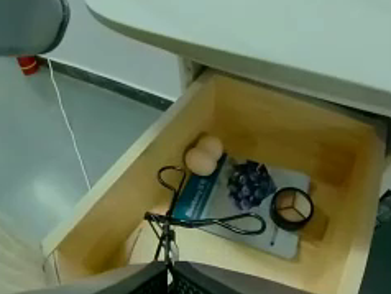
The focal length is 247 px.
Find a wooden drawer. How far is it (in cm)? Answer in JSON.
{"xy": [117, 178], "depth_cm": 22.1}
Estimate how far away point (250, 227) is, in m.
0.272
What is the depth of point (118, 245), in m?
0.268
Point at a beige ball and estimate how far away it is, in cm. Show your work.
Position in the image: (203, 156)
Edges: (189, 171), (219, 141)
Size in the image = sqrt((219 - 189)^2 + (171 - 141)^2) = 42 px
True size ≈ 5.5 cm
Depth = focal length * true size / size in the image = 247 * 5.5 / 42 = 32.3 cm
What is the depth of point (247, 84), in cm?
29.3
